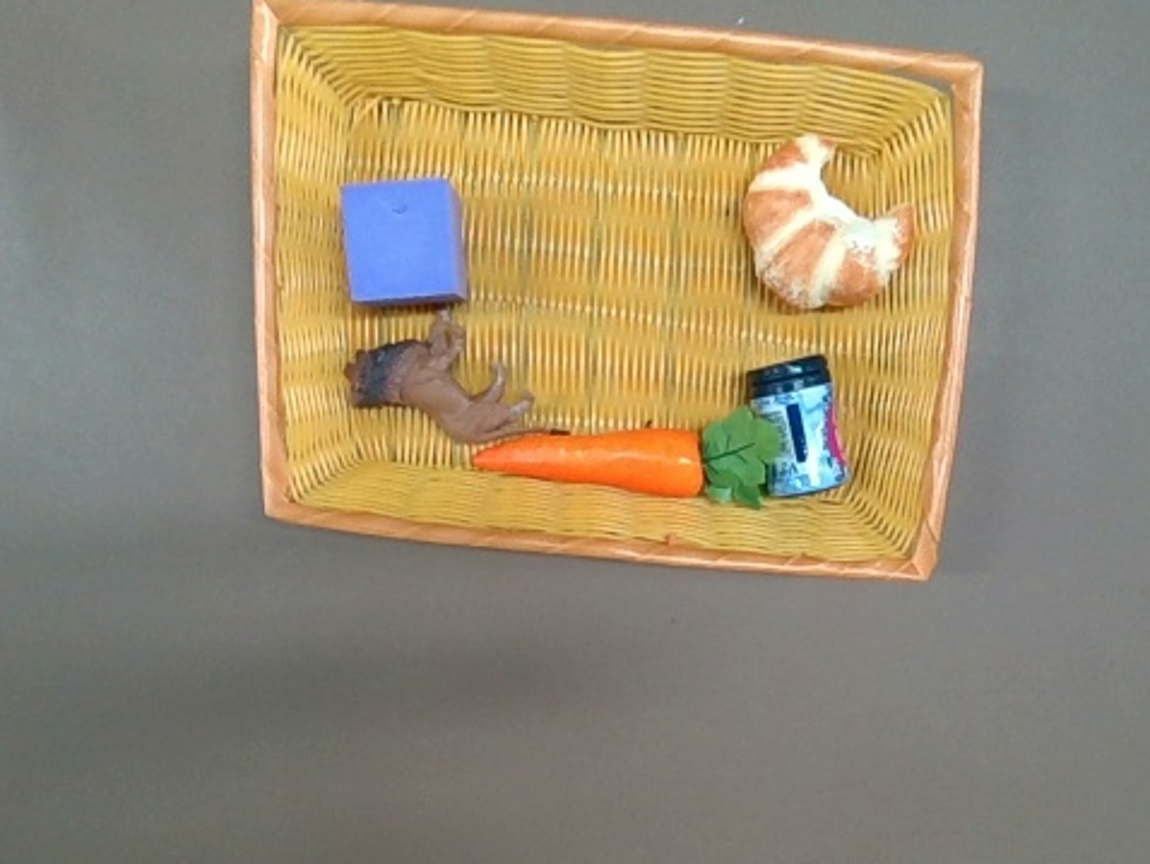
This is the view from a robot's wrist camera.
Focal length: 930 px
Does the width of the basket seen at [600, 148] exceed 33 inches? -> No
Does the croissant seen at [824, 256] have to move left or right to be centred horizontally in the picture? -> left
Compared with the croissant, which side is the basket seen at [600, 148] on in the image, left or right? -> left
